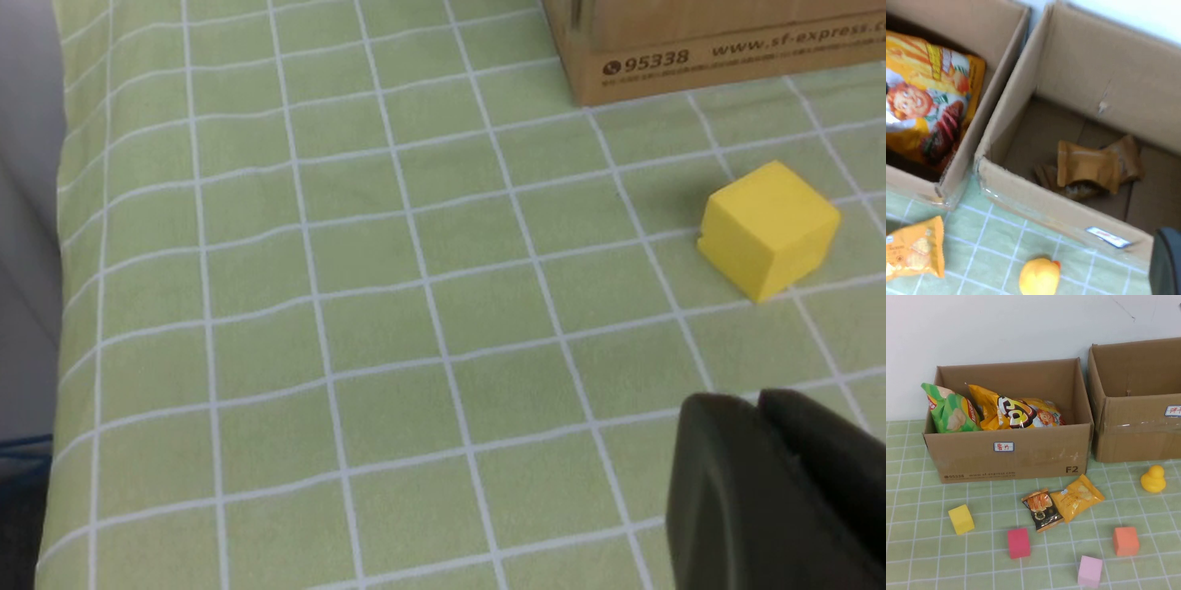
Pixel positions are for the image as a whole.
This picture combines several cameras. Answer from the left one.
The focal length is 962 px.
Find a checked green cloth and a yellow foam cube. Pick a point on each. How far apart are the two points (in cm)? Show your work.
Checked green cloth: pixel (345, 305), depth ≈ 42.0 cm
Yellow foam cube: pixel (770, 229), depth ≈ 37.9 cm
Gap in the image plane ≈ 17.0 cm
Depth gap = 42.0 − 37.9 = 4.1 cm
Total distance = √(gap in the image plane² + depth gap²) = √(17.0² + 4.1²) = 17.5 cm
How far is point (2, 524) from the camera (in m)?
1.22
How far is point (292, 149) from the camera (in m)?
0.48
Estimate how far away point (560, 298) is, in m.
0.41
